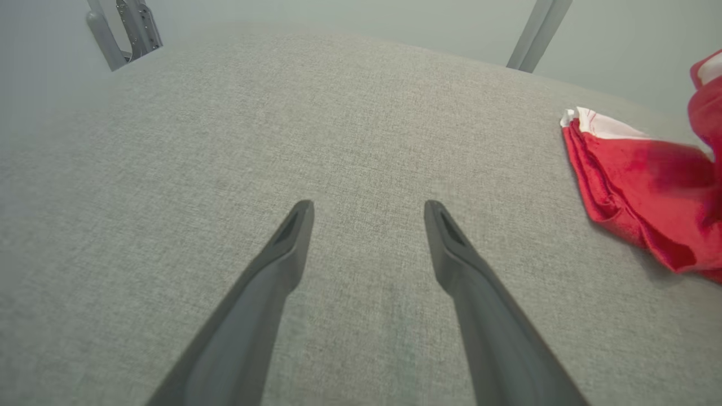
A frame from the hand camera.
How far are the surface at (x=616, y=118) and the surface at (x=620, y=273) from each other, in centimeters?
22 cm

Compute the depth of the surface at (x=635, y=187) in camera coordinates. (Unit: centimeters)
19 cm

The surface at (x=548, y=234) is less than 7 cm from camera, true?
No

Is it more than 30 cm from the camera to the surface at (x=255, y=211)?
No

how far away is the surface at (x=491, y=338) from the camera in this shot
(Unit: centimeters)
6 cm

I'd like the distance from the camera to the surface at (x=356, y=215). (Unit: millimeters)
163 mm

